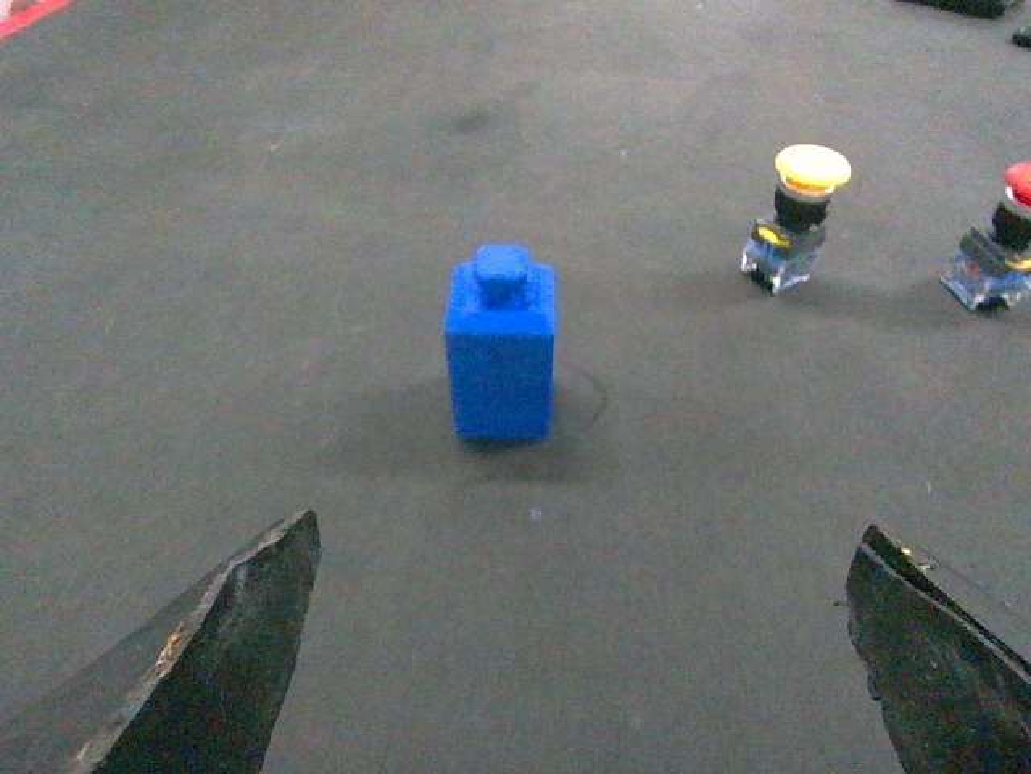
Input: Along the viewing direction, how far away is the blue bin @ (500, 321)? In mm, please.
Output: 272 millimetres.
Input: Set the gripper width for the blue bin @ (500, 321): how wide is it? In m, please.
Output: 0.05 metres.
